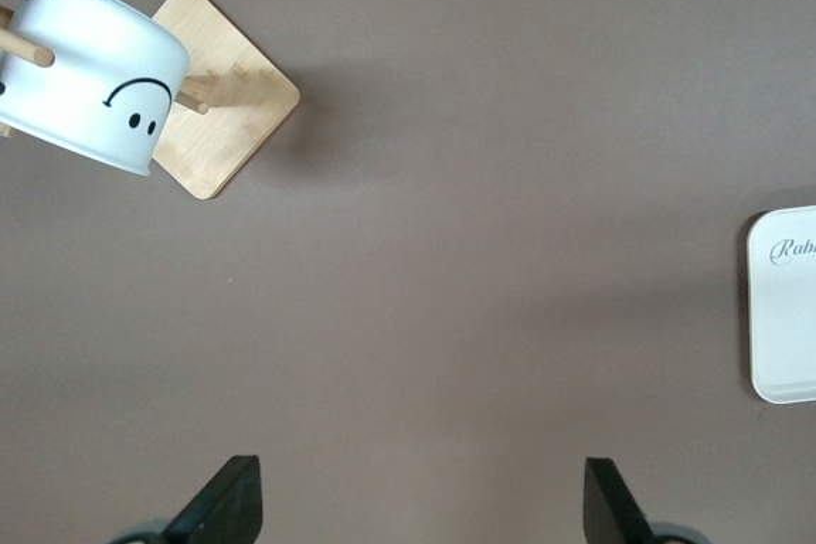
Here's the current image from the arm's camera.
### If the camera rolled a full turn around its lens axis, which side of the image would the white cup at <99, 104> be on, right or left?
left

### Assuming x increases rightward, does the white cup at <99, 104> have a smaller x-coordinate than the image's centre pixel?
yes

